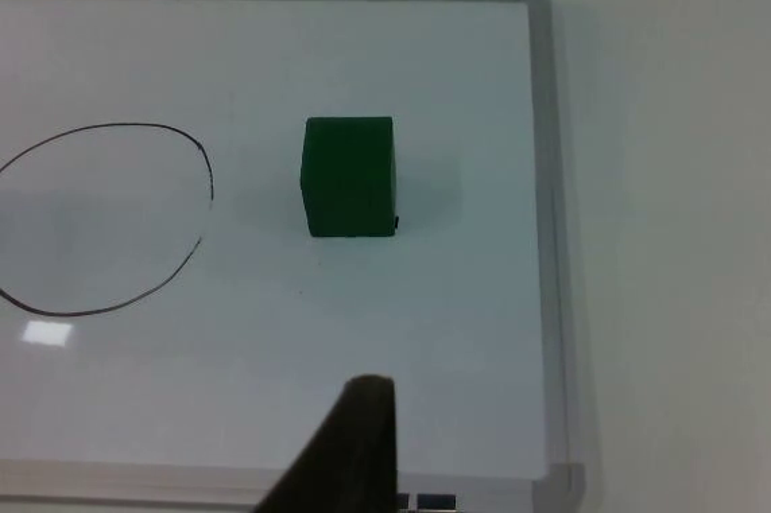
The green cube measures 5 centimeters across.
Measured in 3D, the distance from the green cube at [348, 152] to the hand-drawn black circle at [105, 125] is 19 centimeters.
